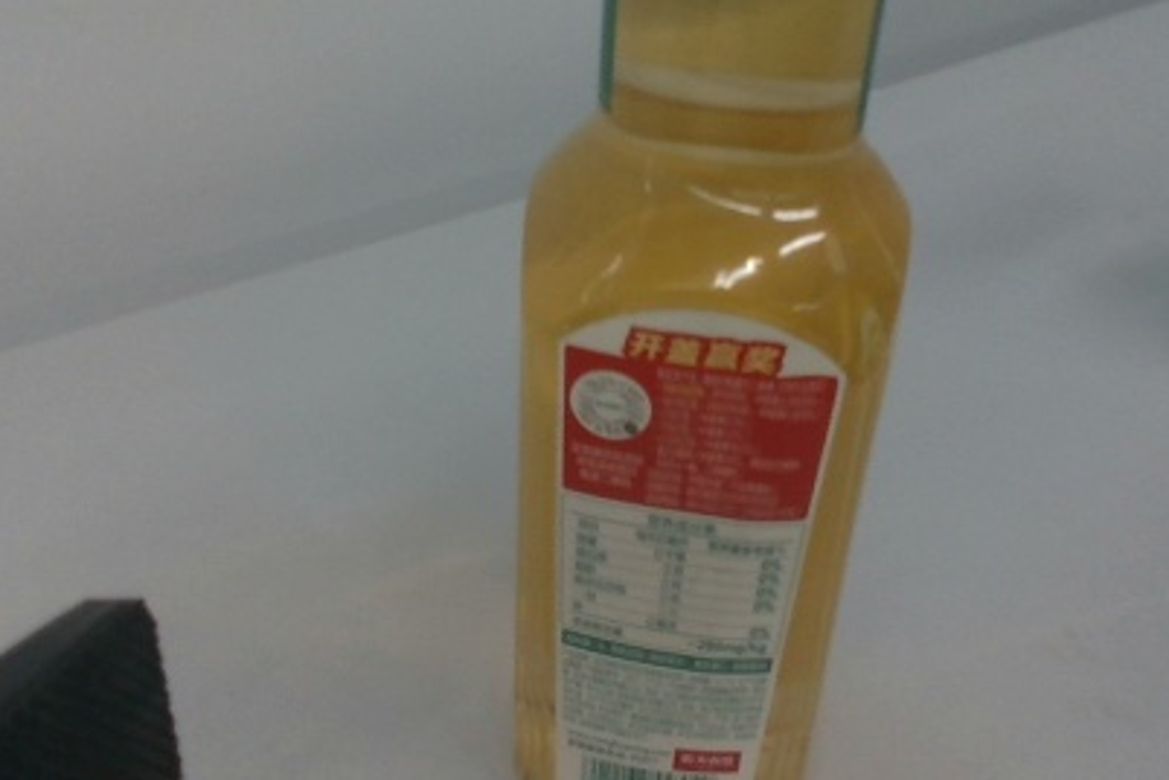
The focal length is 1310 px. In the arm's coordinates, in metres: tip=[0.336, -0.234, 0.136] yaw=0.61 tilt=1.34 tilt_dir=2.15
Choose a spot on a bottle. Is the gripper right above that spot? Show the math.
Bottle: pixel (696, 379)
Where the gripper would land: below the image
Gap right in the image ≈ 0.009 m
Gap up in the image ≈ 0.073 m
Image right, in the arm's axes = (cos(yaw), sin(yaw)) = (cos(0.61), sin(0.61)) = (0.820, 0.573)
Image up, in the arm's axes = (-sin(yaw), cos(yaw)) = (-0.573, 0.820)
Move = gap right × image right + gap up × image up = 0.009 × (0.820, 0.573) + 0.073 × (-0.573, 0.820) = (-0.034, 0.065) m
Goal = tip + move = (0.336, -0.234) + (-0.034, 0.065) = (0.302, -0.169) m
Distance to move = √((-0.034)² + 0.065²) = 0.073 m
Lined up (within 0.02 m)? 0.073 ≥ 0.02, so no
